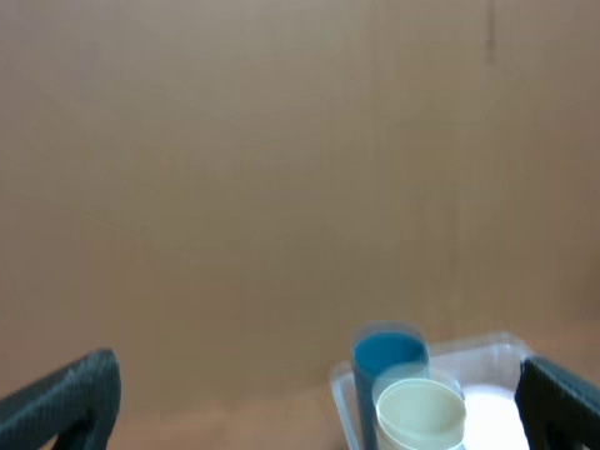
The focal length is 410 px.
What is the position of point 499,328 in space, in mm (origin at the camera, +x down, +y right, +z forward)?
(204, 395, 778)

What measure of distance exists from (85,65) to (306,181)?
0.33 meters

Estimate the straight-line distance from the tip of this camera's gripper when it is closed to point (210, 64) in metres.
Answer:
0.53

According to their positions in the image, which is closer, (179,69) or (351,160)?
(179,69)

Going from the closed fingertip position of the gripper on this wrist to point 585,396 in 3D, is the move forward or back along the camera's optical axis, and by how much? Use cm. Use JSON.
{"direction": "back", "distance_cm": 2.5}

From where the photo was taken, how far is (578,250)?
2.429 feet

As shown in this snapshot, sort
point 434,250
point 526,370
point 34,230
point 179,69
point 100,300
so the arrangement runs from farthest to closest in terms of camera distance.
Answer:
point 434,250 > point 100,300 > point 34,230 > point 179,69 > point 526,370

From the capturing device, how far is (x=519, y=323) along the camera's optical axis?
2.567 ft

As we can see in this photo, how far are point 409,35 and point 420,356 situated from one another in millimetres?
439

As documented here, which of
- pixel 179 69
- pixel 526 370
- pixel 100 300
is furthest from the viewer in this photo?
pixel 100 300

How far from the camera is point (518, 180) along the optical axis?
671 mm

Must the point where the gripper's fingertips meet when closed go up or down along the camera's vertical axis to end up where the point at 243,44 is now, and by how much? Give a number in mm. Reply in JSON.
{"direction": "up", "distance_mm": 273}

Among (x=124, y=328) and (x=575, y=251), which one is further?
(x=575, y=251)

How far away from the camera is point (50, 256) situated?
1.964 ft

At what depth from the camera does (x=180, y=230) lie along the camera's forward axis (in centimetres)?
61.4

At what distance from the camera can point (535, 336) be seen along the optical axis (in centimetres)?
76.8

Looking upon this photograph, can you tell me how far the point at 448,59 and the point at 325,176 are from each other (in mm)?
250

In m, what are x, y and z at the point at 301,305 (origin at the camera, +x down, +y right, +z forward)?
(0.137, 0.004, 0.690)

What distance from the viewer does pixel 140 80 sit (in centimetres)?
53.9

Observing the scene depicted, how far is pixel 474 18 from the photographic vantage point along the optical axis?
0.57 m

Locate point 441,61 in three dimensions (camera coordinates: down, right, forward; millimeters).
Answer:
(-240, 209, 585)

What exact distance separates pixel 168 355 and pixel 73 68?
44.9cm

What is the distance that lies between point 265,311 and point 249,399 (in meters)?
0.16

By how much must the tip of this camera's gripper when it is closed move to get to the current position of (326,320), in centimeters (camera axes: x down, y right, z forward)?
(13.3, 4.4, 61.3)

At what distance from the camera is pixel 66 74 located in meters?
0.53

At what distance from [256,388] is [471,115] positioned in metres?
0.59
